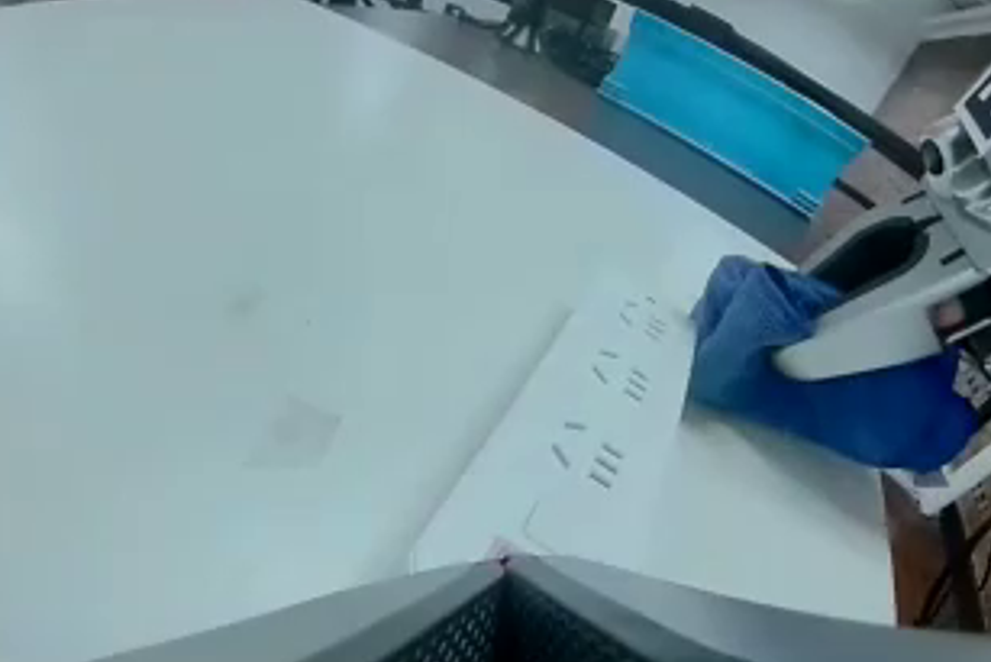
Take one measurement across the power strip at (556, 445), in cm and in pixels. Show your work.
Real size ≈ 5.7 cm
Edge pixels: (504, 410), (653, 511)
Size in pixels = √((653 − 504)² + (511 − 410)²) = 180 px
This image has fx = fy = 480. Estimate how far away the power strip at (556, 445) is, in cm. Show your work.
Depth = focal length × real size / size in pixels = 480 × 5.7 / 180 = 15.2 cm
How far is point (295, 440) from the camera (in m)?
0.142
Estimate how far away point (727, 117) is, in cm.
65.5
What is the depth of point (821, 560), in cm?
16.8
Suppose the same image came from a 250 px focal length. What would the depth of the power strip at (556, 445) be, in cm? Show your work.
Depth = focal length × real size / size in pixels = 250 × 5.7 / 180 = 7.9 cm
